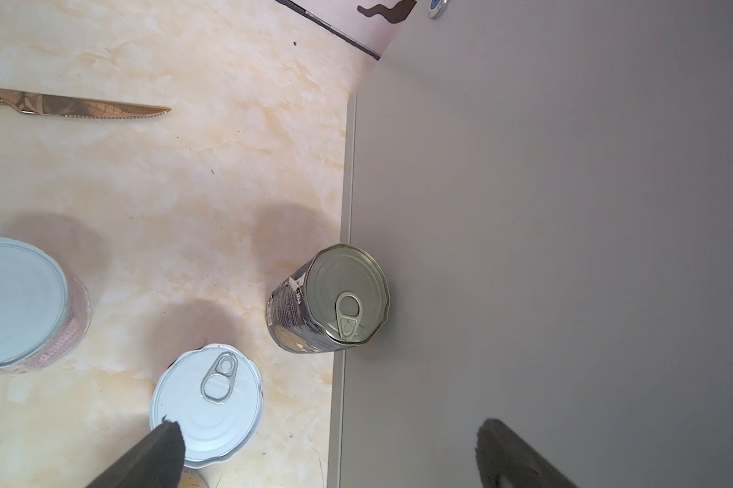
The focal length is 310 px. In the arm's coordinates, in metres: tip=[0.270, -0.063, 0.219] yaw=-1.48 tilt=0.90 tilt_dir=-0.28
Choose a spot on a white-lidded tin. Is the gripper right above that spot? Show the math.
White-lidded tin: at (209, 393)
Spot straight below the gripper: (237, 411)
Offset right in the image: about -0.020 m
Offset up in the image: about 0.012 m
Image right, in the arm's axes = (cos(yaw), sin(yaw)) = (cos(-1.48), sin(-1.48)) = (0.091, -0.996)
Image up, in the arm's axes = (-sin(yaw), cos(yaw)) = (0.996, 0.091)
Move = offset right * image right + offset up * image up = -0.020 * (0.091, -0.996) + 0.012 * (0.996, 0.091) = (0.010, 0.021) m
New position = tip + move = (0.270, -0.063) + (0.010, 0.021) = (0.280, -0.042) m
Distance to move = sqrt(0.010^2 + 0.021^2) = 0.023 m
Lined up (within 0.02 m)? 0.023 >= 0.02, so no
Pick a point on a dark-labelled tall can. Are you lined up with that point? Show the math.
Dark-labelled tall can: at (329, 305)
Spot straight below the gripper: (237, 411)
Offset right in the image: about 0.053 m
Offset up in the image: about 0.067 m
Image right, in the arm's axes = (cos(yaw), sin(yaw)) = (cos(-1.48), sin(-1.48)) = (0.091, -0.996)
Image up, in the arm's axes = (-sin(yaw), cos(yaw)) = (0.996, 0.091)
Move = offset right * image right + offset up * image up = 0.053 * (0.091, -0.996) + 0.067 * (0.996, 0.091) = (0.072, -0.047) m
New position = tip + move = (0.270, -0.063) + (0.072, -0.047) = (0.342, -0.110) m
Distance to move = sqrt(0.072^2 + (-0.047)^2) = 0.086 m
Lined up (within 0.02 m)? 0.086 >= 0.02, so no
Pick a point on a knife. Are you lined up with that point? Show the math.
Knife: at (77, 105)
Spot straight below the gripper: (237, 411)
Offset right in the image: about -0.157 m
Offset up in the image: about 0.243 m
Image right, in the arm's axes = (cos(yaw), sin(yaw)) = (cos(-1.48), sin(-1.48)) = (0.091, -0.996)
Image up, in the arm's axes = (-sin(yaw), cos(yaw)) = (0.996, 0.091)
Move = offset right * image right + offset up * image up = -0.157 * (0.091, -0.996) + 0.243 * (0.996, 0.091) = (0.228, 0.178) m
New position = tip + move = (0.270, -0.063) + (0.228, 0.178) = (0.498, 0.115) m
Distance to move = sqrt(0.228^2 + 0.178^2) = 0.289 m
Lined up (within 0.02 m)? 0.289 >= 0.02, so no
